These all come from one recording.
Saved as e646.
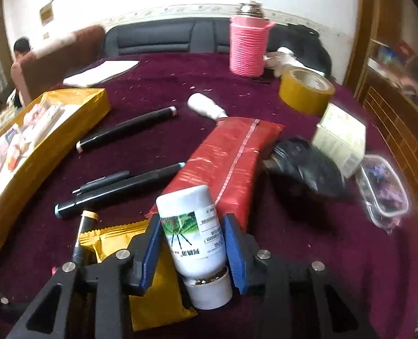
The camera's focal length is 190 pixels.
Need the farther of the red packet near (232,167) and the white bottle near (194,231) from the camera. The red packet, by depth.
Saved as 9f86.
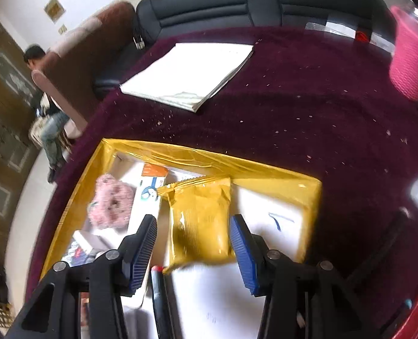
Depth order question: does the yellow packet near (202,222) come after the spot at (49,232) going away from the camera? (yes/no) no
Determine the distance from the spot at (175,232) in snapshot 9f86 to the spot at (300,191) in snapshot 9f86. Around 9.6 centimeters.
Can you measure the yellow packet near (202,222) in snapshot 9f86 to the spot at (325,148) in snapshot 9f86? Roughly 13.8 centimeters in a straight line.
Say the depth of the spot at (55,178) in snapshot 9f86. Close to 138.0 centimeters.
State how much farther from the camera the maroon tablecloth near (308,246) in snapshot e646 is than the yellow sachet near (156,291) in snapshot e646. The gap is 4.8 centimeters.
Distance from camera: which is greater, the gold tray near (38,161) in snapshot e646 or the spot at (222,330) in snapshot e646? The gold tray near (38,161) in snapshot e646 is the more distant one.
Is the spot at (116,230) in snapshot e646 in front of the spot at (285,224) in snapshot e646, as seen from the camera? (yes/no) yes
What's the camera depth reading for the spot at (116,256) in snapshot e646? Looks like 6.8 centimeters.
